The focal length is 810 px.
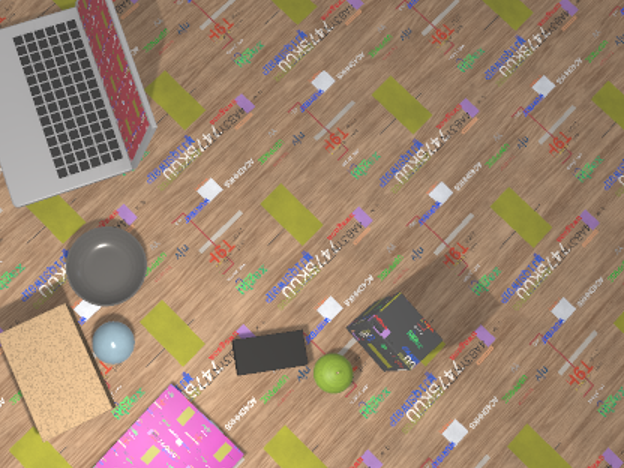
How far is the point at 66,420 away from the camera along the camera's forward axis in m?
1.160

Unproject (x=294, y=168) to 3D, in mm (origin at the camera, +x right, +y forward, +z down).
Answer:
(-31, 1390, -112)

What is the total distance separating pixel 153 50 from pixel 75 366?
56.3 cm

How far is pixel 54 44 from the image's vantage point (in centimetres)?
134.2

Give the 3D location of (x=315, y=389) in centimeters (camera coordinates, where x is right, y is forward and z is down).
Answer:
(0.4, 132.9, 25.1)

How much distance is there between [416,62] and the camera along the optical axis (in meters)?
1.465

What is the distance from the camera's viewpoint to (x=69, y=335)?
1182 millimetres

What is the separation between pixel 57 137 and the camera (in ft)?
4.312

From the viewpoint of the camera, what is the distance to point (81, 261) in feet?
4.232

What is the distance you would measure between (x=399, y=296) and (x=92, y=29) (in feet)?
2.157

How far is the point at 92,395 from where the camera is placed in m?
1.173

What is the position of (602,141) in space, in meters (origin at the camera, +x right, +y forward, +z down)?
(0.509, 1.498, -0.164)

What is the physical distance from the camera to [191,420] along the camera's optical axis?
1260mm

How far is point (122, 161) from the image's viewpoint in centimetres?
132.7
